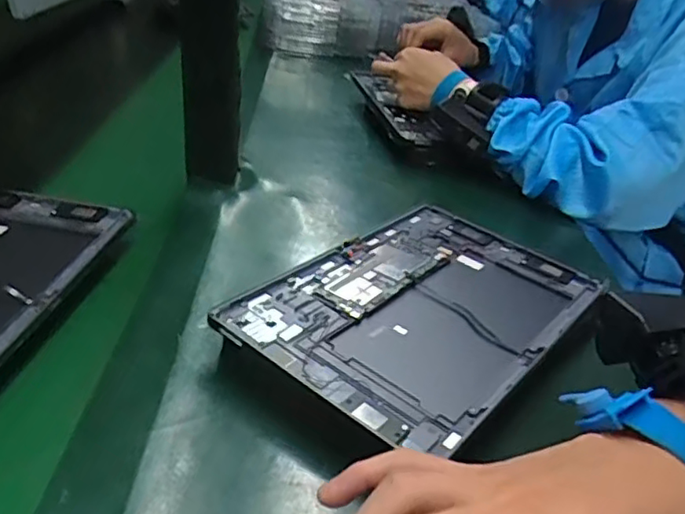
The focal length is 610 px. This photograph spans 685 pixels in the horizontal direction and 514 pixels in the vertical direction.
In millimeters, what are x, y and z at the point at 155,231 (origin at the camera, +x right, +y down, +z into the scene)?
(-151, -21, 497)

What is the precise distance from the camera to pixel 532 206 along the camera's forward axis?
59.4 cm

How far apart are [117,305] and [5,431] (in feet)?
0.362

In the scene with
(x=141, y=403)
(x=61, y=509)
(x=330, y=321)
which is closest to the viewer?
(x=61, y=509)

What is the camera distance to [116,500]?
289mm

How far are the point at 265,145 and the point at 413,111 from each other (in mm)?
161

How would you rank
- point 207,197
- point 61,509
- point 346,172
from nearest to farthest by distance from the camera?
point 61,509 → point 207,197 → point 346,172

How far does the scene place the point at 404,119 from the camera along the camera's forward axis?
2.161 ft

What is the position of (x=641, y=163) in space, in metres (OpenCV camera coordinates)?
(0.265, -0.083, 0.545)

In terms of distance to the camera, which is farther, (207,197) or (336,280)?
(207,197)

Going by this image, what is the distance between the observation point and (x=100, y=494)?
291mm

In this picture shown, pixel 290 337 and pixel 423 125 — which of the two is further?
pixel 423 125

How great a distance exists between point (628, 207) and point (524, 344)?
0.255 metres

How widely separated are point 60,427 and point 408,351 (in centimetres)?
20.0

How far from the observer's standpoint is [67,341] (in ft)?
1.231

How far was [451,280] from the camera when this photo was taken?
0.446m

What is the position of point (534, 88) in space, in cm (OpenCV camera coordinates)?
(24.1, -21.2, 77.2)

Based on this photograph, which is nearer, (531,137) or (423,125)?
(531,137)

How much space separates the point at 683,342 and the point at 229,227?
0.341m

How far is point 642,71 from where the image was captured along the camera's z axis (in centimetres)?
56.9

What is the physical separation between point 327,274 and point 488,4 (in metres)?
0.604

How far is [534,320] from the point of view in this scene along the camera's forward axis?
1.371 ft

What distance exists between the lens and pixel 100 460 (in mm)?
307
